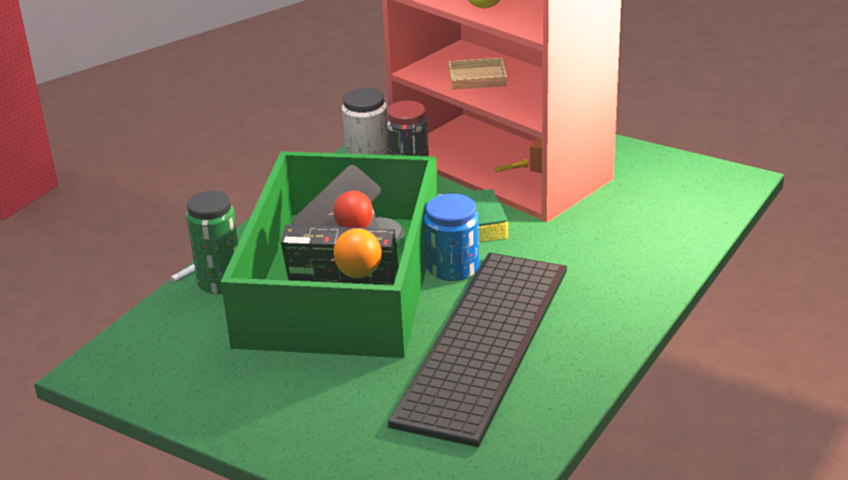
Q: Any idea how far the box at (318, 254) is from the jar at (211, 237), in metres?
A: approximately 0.16 m
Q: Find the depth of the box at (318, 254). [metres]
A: approximately 2.10 m
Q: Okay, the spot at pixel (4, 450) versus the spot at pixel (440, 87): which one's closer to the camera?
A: the spot at pixel (440, 87)
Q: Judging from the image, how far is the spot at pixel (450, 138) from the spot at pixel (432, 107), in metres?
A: approximately 0.07 m
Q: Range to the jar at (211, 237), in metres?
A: approximately 2.08 m
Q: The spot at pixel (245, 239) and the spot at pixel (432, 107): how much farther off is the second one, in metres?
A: approximately 0.46 m
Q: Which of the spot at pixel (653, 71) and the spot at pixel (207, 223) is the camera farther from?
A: the spot at pixel (653, 71)
